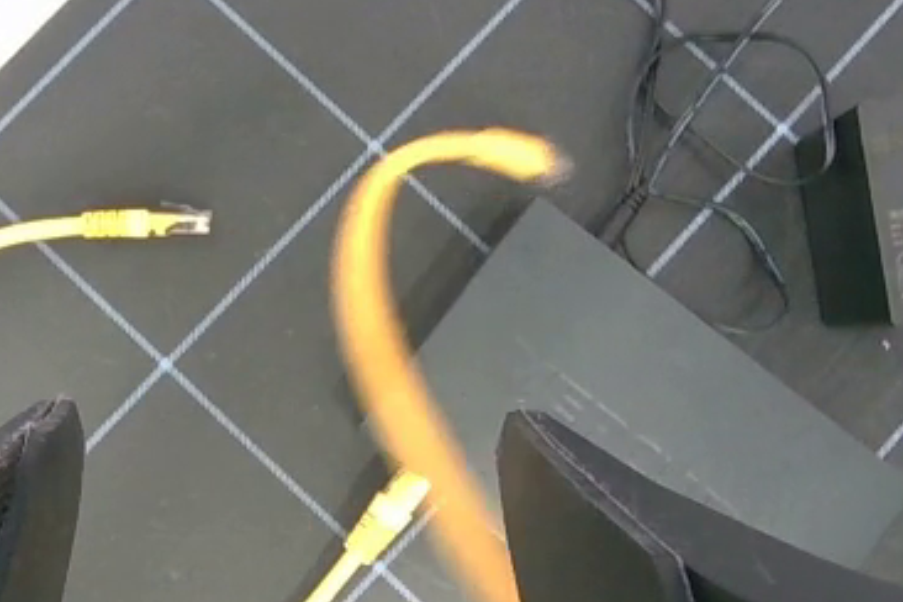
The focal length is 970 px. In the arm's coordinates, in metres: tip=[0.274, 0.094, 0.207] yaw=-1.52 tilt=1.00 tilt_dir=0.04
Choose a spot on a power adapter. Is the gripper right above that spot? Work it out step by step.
Power adapter: pixel (896, 262)
Where the gripper would land: (287, 440)
Gap right in the image ≈ 0.193 m
Gap up in the image ≈ 0.055 m
Image right, in the arm's axes = (cos(yaw), sin(yaw)) = (cos(-1.52), sin(-1.52)) = (0.051, -0.999)
Image up, in the arm's axes = (-sin(yaw), cos(yaw)) = (0.999, 0.051)
Move = gap right · image right + gap up · image up = 0.193 · (0.051, -0.999) + 0.055 · (0.999, 0.051) = (0.065, -0.190) m
Goal = tip + move = (0.274, 0.094) + (0.065, -0.190) = (0.339, -0.096) m
Distance to move = √(0.065² + (-0.190)²) = 0.201 m
Lined up (within 0.02 m)? 0.201 ≥ 0.02, so no
